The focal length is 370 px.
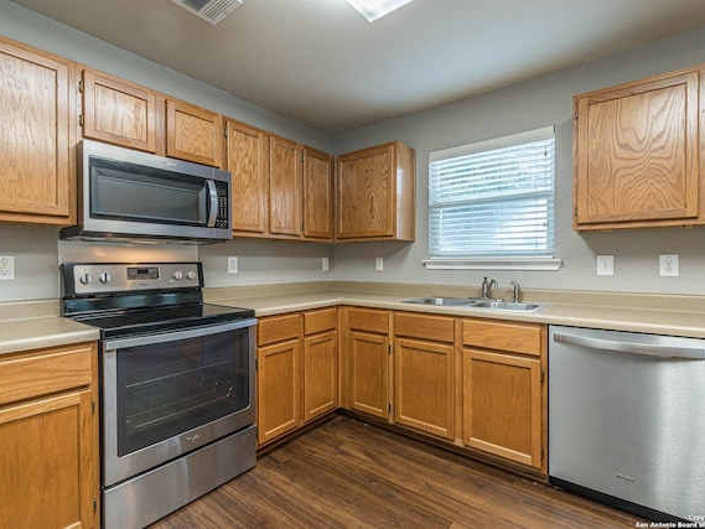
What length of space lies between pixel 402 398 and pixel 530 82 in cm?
239

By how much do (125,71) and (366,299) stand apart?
7.17ft

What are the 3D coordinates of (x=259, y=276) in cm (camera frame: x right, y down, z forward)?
(-78, 10, 309)

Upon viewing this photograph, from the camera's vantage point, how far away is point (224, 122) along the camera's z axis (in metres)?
2.49

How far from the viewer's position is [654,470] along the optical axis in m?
1.75

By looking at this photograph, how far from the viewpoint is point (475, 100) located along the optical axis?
2.90 metres

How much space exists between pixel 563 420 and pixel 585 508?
1.32ft

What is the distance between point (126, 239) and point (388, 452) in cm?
205

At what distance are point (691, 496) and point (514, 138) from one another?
2220 mm

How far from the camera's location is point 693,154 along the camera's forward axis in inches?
75.1

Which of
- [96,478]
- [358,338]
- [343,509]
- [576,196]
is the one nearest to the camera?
[96,478]

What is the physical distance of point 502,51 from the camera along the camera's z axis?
227 cm

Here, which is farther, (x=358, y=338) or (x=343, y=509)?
(x=358, y=338)

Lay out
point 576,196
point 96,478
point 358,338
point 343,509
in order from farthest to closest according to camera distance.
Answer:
1. point 358,338
2. point 576,196
3. point 343,509
4. point 96,478

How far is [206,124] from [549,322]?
2.36 m

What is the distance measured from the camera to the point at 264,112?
311 centimetres

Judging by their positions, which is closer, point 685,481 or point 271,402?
point 685,481

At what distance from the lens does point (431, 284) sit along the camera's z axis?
10.2ft

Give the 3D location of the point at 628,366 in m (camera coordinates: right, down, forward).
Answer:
(1.32, 0.49, 1.81)

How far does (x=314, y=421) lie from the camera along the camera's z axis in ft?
8.91

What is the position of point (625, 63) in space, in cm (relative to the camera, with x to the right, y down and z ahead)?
(166, -122, 231)

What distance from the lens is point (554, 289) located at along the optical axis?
101 inches

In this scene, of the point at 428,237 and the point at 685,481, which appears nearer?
the point at 685,481
